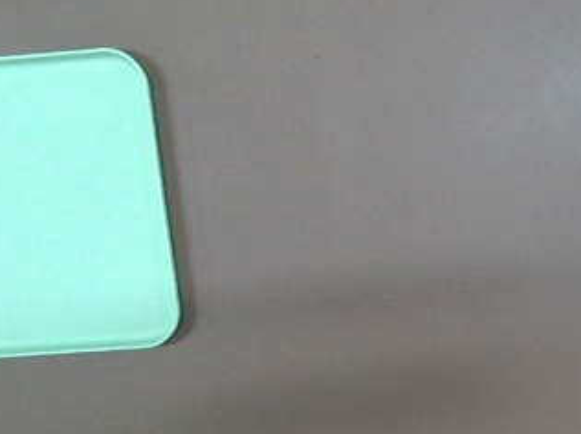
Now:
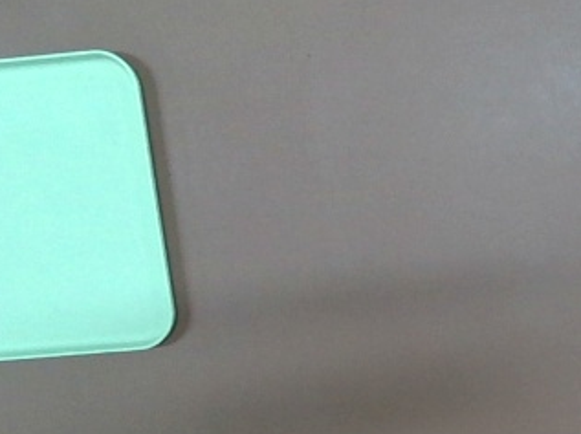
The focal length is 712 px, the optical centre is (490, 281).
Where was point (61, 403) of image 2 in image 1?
[65, 401]
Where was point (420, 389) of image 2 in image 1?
[425, 390]
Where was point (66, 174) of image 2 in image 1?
[74, 172]
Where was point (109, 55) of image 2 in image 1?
[117, 53]
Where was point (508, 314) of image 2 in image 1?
[514, 316]
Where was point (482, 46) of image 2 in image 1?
[492, 49]
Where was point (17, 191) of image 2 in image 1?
[24, 188]
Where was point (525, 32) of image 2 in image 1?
[534, 35]
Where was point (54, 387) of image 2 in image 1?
[57, 384]
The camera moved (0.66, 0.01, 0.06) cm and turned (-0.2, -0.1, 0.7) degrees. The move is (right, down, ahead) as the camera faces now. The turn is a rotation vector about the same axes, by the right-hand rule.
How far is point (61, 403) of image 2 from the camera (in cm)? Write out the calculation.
Match in image 1: (65, 401)
Lens distortion: small
Corrected for the turn = (65, 401) rotated by (0.2, 0.1, -0.7) degrees = (68, 403)
Parallax in x = 68 - 61 = 7 px, too small to triangulate
Depth ≈ 67.2 cm
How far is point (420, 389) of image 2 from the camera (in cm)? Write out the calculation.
Match in image 1: (425, 390)
Lens distortion: small
Corrected for the turn = (425, 390) rotated by (0.2, 0.1, -0.7) degrees = (428, 388)
Parallax in x = 428 - 420 = 8 px, too small to triangulate
Depth ≈ 65.6 cm
